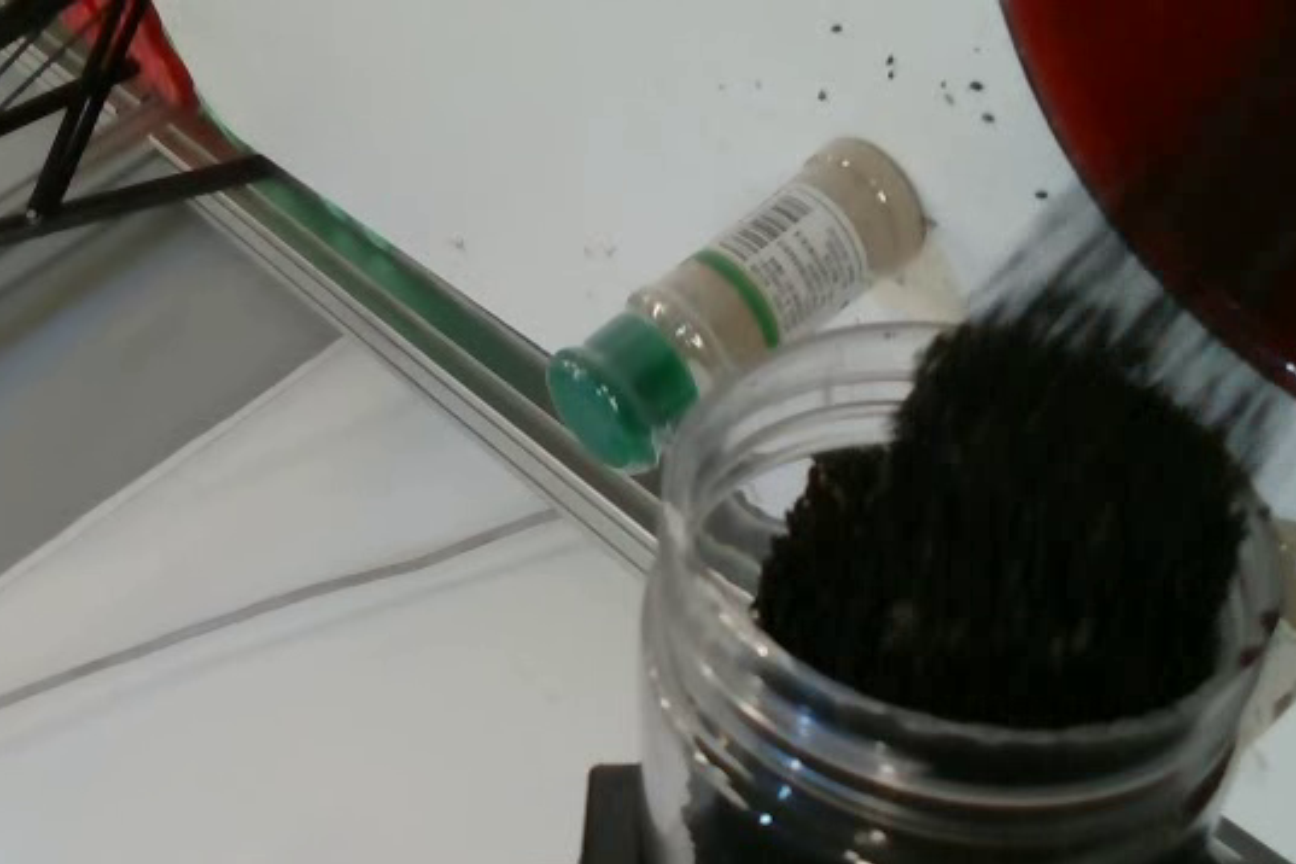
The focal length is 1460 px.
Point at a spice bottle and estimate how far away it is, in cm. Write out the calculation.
Position in the image: (843, 223)
Opposite edges: (574, 434), (902, 171)
Apparent size = √((902 − 574)² + (434 − 171)²) = 420 px
True size ≈ 11.0 cm
Depth = focal length × true size ÷ apparent size = 1460 × 11.0 ÷ 420 = 38.2 cm
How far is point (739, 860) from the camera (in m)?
0.15
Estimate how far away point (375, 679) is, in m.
0.86
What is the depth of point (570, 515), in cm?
87.5
